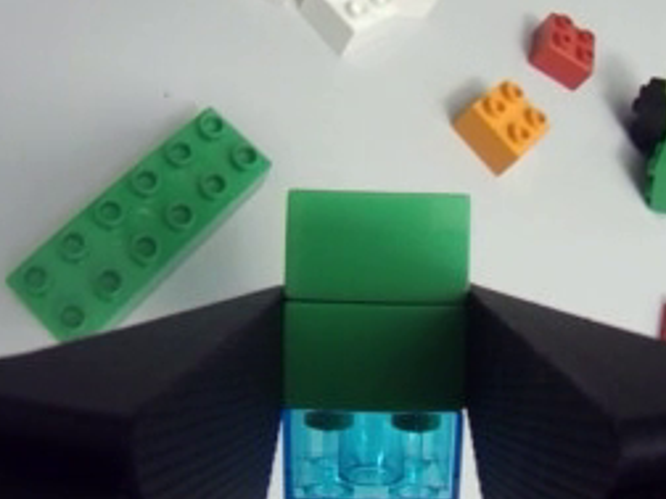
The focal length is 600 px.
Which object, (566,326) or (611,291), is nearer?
(566,326)

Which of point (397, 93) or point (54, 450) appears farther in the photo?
point (397, 93)

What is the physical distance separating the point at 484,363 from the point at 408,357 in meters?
0.02

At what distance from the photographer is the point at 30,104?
20.1 centimetres

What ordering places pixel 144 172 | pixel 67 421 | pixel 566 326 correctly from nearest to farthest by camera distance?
1. pixel 67 421
2. pixel 566 326
3. pixel 144 172

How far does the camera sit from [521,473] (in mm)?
65

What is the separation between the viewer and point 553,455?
5.4 centimetres

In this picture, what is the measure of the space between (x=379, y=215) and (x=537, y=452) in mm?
52

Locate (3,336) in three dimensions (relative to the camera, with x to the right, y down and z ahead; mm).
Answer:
(-105, 32, 172)

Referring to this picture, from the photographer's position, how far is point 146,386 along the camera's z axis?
52 mm

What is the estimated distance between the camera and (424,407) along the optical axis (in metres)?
0.10

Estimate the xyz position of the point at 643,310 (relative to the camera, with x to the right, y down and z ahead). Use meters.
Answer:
(0.149, 0.035, 0.265)

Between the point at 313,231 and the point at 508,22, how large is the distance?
0.865 feet

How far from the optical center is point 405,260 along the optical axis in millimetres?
101

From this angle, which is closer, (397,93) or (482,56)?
(397,93)

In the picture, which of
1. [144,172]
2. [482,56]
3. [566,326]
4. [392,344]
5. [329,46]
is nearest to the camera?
[566,326]

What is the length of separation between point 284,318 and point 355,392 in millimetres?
17

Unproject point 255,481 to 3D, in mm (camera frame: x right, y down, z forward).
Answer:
(-12, 35, 85)

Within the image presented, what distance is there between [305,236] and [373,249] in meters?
0.01

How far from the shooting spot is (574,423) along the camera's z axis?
0.160ft

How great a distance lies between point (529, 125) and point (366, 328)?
0.19 metres

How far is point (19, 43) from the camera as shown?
207mm

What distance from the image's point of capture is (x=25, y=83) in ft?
0.67
